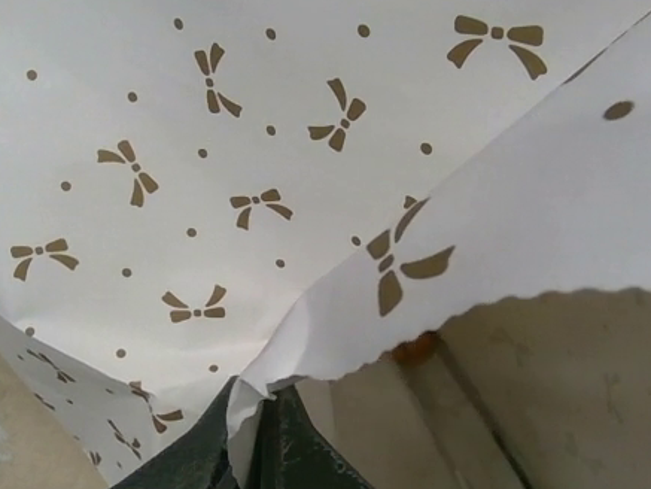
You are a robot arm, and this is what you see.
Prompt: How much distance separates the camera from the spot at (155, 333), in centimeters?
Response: Roughly 17.4 cm from the viewpoint.

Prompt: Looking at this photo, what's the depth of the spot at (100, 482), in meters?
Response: 0.287 m, roughly.

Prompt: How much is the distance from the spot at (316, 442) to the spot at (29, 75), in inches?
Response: About 5.1 in apart.

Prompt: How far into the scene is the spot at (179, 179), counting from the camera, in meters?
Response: The spot at (179, 179) sits about 0.172 m away.

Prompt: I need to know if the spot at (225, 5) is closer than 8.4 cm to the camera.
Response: No.

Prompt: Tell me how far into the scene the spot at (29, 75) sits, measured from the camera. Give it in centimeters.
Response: 17.0 cm or so.

